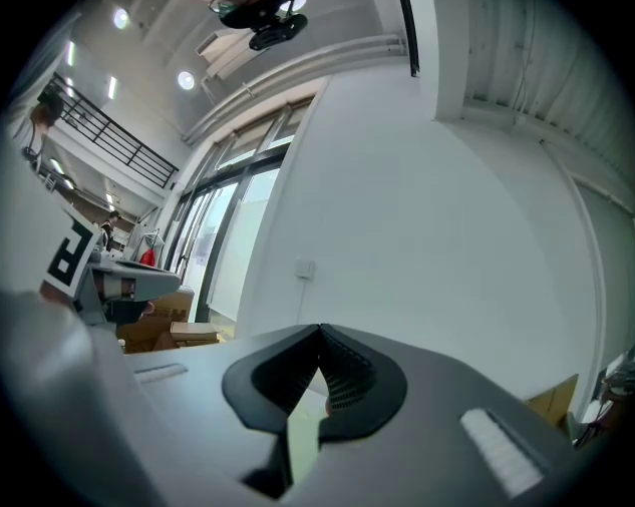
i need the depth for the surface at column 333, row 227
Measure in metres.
Close to 0.744 m.
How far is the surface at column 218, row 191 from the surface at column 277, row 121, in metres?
I get 1.618 m.
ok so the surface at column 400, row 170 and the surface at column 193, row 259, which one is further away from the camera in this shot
That would be the surface at column 193, row 259.
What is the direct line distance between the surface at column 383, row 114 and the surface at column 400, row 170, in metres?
Around 0.673 m.
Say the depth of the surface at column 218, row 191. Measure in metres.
Roughly 2.121 m from the viewpoint.
